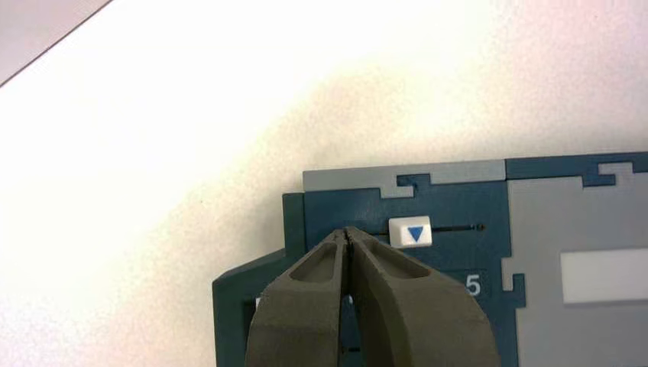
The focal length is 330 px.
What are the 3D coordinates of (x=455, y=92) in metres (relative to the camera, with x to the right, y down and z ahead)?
(0.099, -0.070, 0.248)

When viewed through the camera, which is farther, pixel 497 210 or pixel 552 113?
pixel 552 113

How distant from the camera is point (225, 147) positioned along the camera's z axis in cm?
24.9

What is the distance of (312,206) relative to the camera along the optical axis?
6.32 inches

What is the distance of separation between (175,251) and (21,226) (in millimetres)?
121

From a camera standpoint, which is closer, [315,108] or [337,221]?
[337,221]

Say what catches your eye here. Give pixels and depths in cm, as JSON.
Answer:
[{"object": "top slider", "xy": [410, 232], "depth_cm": 14.5}]

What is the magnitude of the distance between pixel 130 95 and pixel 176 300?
6.31 inches

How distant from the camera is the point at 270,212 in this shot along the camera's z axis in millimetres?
248

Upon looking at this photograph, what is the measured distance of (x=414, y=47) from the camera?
24.8 cm

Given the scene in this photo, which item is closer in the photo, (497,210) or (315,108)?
(497,210)

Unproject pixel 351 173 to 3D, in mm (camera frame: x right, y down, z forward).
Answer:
(13, -6, 161)

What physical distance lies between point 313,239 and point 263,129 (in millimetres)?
119

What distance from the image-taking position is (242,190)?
0.816ft

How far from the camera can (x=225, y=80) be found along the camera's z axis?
0.820 feet

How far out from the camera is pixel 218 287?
16.1cm

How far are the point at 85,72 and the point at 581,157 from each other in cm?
33.0

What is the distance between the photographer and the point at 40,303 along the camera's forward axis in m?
0.249
